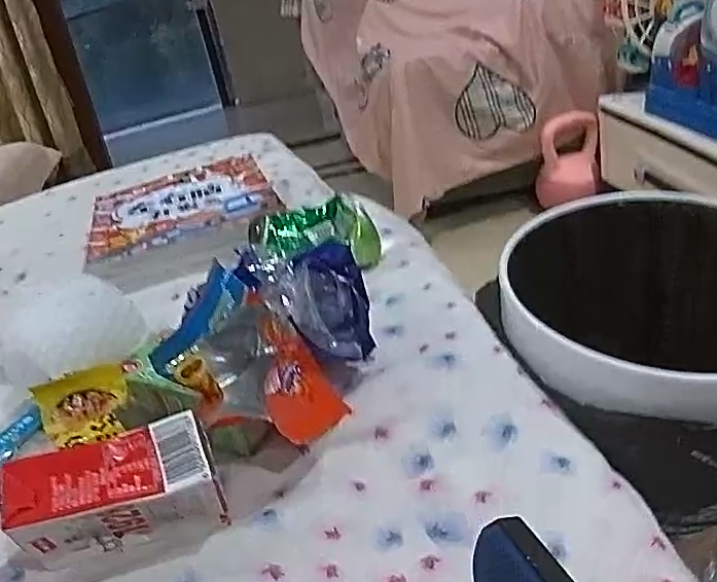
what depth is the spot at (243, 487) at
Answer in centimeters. 26.1 cm, roughly.
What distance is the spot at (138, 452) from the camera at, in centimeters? 22.4 cm.
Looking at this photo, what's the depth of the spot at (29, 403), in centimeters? Somewhere near 33.9 cm.
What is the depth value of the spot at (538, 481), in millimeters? Estimated at 241 mm.
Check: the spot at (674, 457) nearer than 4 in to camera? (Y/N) N
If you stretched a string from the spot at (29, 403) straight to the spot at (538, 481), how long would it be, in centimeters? Roughly 28.8 cm in a straight line.
